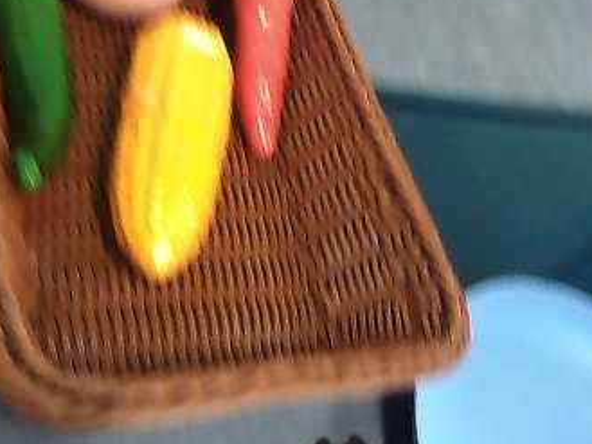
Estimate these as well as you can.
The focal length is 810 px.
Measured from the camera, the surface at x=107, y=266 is 35cm away.
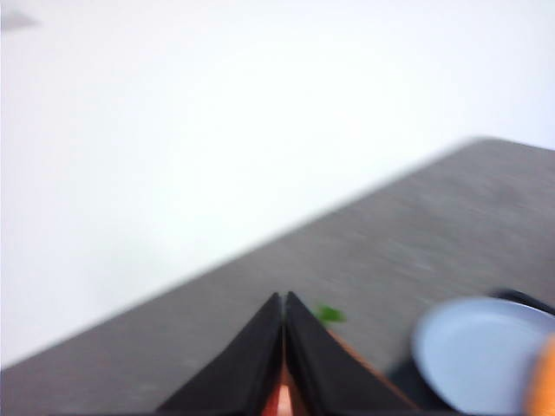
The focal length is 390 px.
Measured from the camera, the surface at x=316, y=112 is 82cm away.
